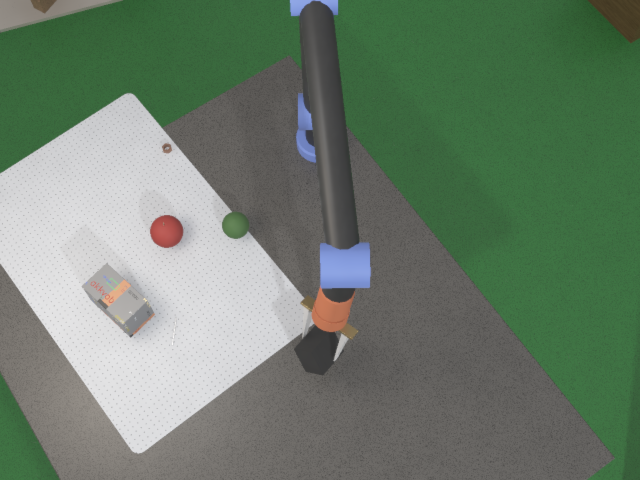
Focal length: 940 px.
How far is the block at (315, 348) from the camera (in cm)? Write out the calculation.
True size ≈ 7.2 cm
Edge pixels: (304, 338), (333, 363)
Size in the image = √((333 − 304)² + (363 − 338)²) = 38 px
Distance = focal length × true size ÷ size in the image = 940 × 7.2 ÷ 38 = 178.1 cm
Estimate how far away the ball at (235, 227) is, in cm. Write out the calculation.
True size ≈ 5.3 cm
Edge pixels: (235, 212), (235, 238)
Size in the image = 238 − 212 = 26 px
Distance = focal length × true size ÷ size in the image = 940 × 5.3 ÷ 26 = 191.6 cm
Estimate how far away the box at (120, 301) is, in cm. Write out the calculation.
True size ≈ 14.0 cm
Edge pixels: (93, 275), (144, 324)
Size in the image = √((144 − 93)² + (324 − 275)²) = 71 px
Distance = focal length × true size ÷ size in the image = 940 × 14.0 ÷ 71 = 185.4 cm
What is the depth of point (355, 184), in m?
2.01
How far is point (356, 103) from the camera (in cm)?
308.3
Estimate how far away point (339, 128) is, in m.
1.56
